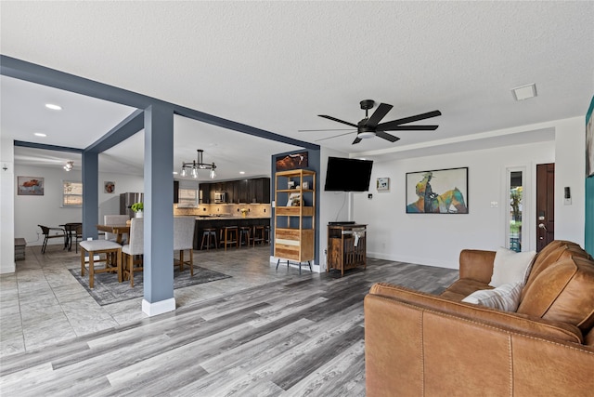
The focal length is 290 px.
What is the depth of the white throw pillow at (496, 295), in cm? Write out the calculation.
Edge pixels: (462, 298), (516, 310)
Physical span ≈ 28.6 cm
Span in the image = √((516 − 462)² + (310 − 298)²) = 55 px
Depth = focal length × physical span / span in the image = 290 × 28.6 / 55 = 150.8 cm
